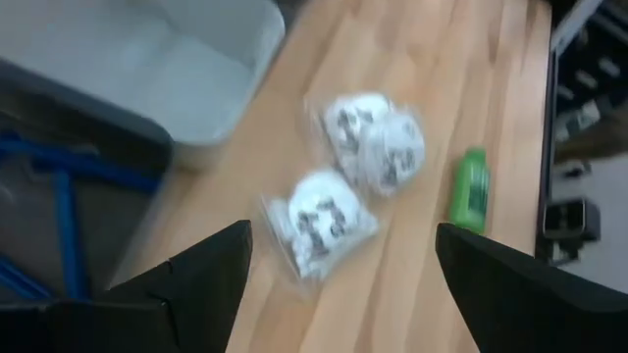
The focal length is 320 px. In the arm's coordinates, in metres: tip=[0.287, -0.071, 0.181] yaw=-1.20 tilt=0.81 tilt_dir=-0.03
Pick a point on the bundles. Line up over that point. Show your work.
Bundles: pixel (319, 221)
Where the gripper would land: (248, 277)
Gap right in the image ≈ 0.048 m
Gap up in the image ≈ 0.043 m
Image right, in the arm's axes = (cos(yaw), sin(yaw)) = (cos(-1.20), sin(-1.20)) = (0.362, -0.932)
Image up, in the arm's axes = (-sin(yaw), cos(yaw)) = (0.932, 0.362)
Move = gap right × image right + gap up × image up = 0.048 × (0.362, -0.932) + 0.043 × (0.932, 0.362) = (0.057, -0.029) m
New position = tip + move = (0.287, -0.071) + (0.057, -0.029) = (0.344, -0.100) m
Length of the move = √(0.057² + (-0.029)²) = 0.064 m
Lined up before moving (within 0.02 m)? 0.064 ≥ 0.02, so no
